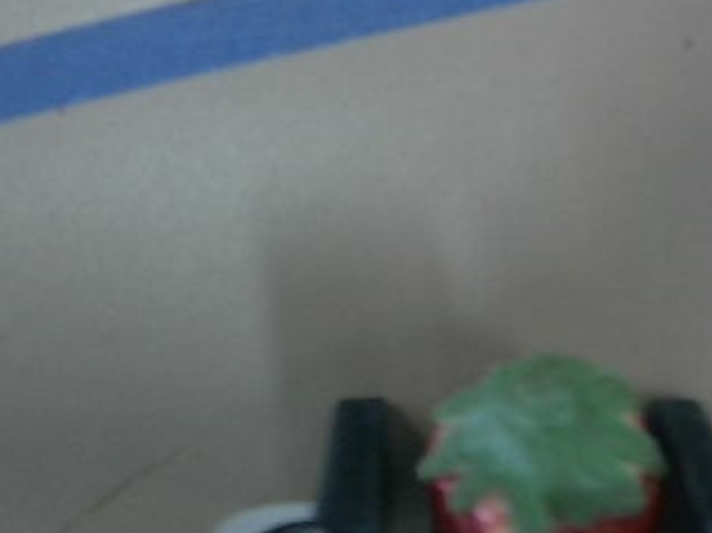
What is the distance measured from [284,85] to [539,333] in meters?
0.049

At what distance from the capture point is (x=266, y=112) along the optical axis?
14.2cm

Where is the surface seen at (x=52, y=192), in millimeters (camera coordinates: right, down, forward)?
(-42, -10, 148)

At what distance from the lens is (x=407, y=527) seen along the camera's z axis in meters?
0.156

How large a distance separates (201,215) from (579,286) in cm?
5.3

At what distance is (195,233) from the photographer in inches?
5.80

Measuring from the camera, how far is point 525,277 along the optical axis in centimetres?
14.5

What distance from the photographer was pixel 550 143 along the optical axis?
139 millimetres

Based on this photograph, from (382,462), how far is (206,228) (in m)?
0.040

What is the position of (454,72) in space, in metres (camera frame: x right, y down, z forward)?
(0.013, -0.026, 0.138)

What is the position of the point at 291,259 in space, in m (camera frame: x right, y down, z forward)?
(-0.009, -0.001, 0.147)

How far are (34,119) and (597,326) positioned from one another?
83 mm

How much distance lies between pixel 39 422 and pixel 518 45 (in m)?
0.088

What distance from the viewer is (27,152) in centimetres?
14.6

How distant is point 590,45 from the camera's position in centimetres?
13.5

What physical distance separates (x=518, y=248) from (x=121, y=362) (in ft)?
0.194

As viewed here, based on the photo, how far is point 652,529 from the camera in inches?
5.20

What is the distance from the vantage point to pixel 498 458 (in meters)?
0.130
